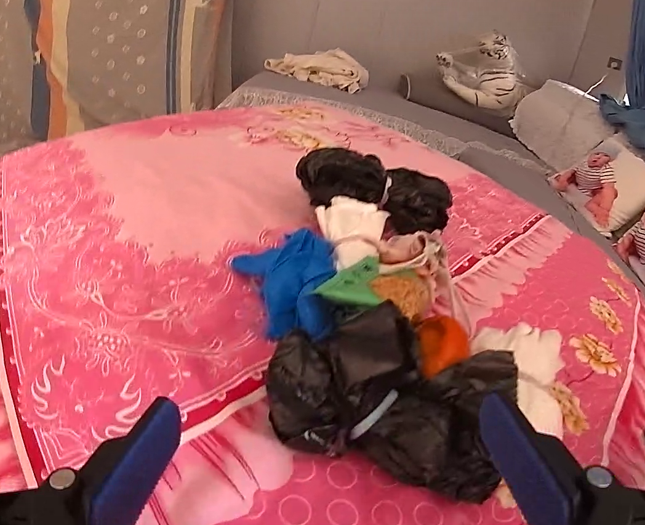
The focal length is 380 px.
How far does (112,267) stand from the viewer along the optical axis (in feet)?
0.792

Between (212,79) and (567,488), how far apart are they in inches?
80.75

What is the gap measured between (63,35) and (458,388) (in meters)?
2.371

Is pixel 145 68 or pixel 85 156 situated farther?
pixel 145 68

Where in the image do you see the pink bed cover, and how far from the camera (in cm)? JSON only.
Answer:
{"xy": [83, 255], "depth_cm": 24.4}

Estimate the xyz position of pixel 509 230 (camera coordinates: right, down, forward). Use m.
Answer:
(0.230, -0.043, 0.429)

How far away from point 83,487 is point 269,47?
7.931ft

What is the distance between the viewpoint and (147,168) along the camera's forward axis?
0.376 metres

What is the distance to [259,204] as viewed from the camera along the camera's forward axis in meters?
0.354

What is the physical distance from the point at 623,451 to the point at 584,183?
131.0cm

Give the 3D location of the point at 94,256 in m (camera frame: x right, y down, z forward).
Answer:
(-0.170, -0.008, 0.246)

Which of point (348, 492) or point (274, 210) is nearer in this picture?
point (348, 492)

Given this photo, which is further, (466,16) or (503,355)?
(466,16)

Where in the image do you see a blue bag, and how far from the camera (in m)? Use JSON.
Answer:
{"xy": [293, 281], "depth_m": 0.221}

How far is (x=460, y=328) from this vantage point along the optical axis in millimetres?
192

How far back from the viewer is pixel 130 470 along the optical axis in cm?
7.2

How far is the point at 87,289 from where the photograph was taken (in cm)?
21.8

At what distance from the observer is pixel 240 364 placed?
0.656ft

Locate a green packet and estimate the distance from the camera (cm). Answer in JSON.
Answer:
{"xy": [352, 286], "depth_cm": 20.3}

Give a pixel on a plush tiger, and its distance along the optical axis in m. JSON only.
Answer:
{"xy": [484, 71], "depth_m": 1.908}

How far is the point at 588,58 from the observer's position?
183.6cm
